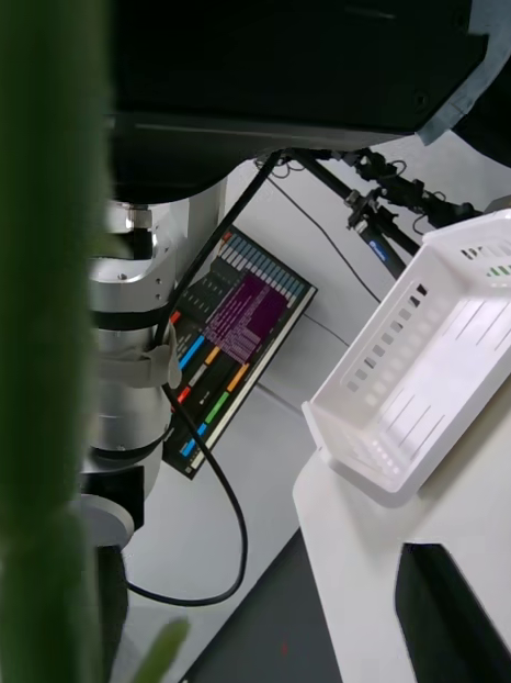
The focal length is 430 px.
How far into the scene is the monitor seen at (229, 343), counting from the camera?
Answer: roughly 6.7 ft
How far into the scene is the point at (286, 652), counting from the camera?
Answer: roughly 6.1 ft
How far into the scene is the point at (405, 183), counting from the camera?
Answer: roughly 3.1 ft
How far into the scene is the point at (372, 259), counting from the camera?
Answer: roughly 7.2 ft
How far into the scene is the point at (223, 539), counting from the camera?
Answer: roughly 8.0 ft
